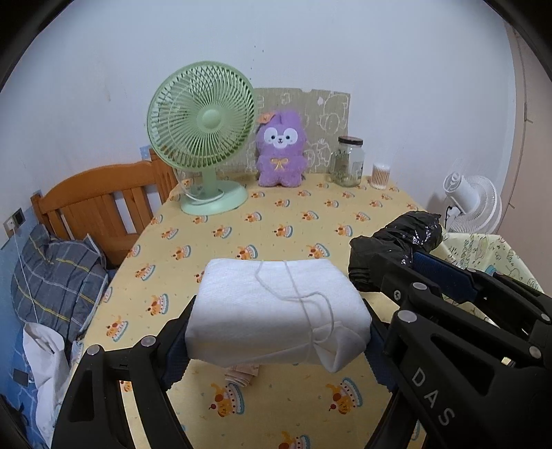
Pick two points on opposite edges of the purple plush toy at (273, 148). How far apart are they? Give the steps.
Physical size: about 12.3 cm
Edge pixels: (257, 149), (303, 148)
Size in pixels = sqrt((303 - 257)^2 + (149 - 148)^2) = 46 px
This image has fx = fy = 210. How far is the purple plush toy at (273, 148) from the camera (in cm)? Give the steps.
Distance from the camera = focal length * physical size / size in pixels = 210 * 12.3 / 46 = 56.2 cm
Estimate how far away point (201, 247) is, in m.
0.361
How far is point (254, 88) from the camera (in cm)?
49.5
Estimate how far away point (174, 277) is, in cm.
30.0
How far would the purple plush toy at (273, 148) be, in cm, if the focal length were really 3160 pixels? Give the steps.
Distance from the camera = focal length * physical size / size in pixels = 3160 * 12.3 / 46 = 845.0 cm
